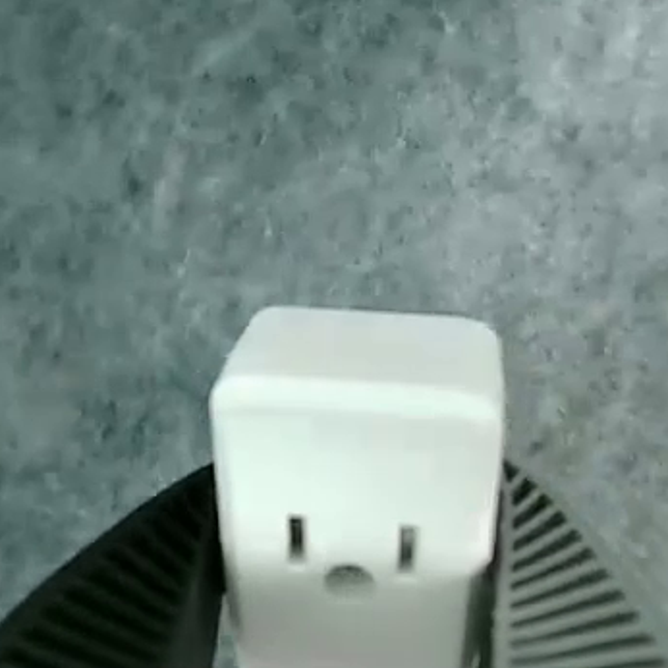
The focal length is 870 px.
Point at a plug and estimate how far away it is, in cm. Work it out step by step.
Location: (356, 419)
Edges: (221, 521), (493, 537)
Apparent span = √((493 − 221)² + (537 − 521)²) = 272 px
Real span ≈ 3.2 cm
Depth = focal length × real span ÷ apparent span = 870 × 3.2 ÷ 272 = 10.2 cm
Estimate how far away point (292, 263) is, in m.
0.137
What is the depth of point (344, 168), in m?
0.131
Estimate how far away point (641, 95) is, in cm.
12.4
